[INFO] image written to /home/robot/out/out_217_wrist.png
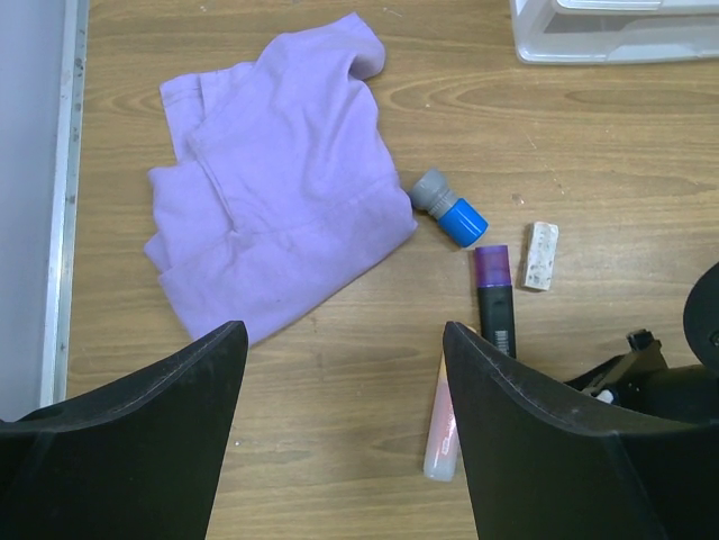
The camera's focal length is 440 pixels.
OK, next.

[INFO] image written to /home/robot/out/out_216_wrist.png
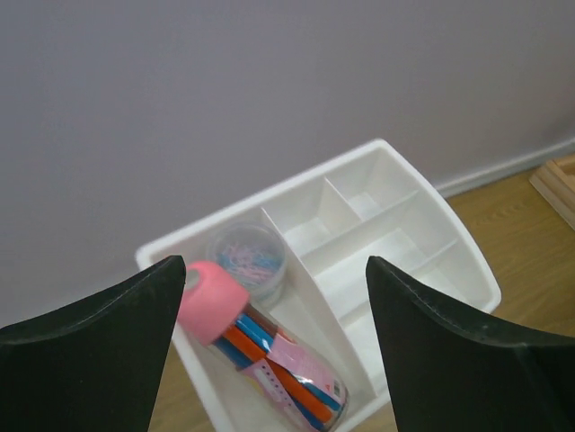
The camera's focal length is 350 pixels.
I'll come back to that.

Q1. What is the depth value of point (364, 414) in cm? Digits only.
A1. 23

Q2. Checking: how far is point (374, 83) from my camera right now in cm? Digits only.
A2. 39

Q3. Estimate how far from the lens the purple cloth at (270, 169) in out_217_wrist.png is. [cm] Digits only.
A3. 33

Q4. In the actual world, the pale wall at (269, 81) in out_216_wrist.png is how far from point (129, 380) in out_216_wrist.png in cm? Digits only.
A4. 30

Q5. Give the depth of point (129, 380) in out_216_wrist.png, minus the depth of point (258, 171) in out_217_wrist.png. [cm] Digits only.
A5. -23

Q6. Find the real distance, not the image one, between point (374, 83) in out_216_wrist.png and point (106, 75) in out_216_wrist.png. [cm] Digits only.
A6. 27

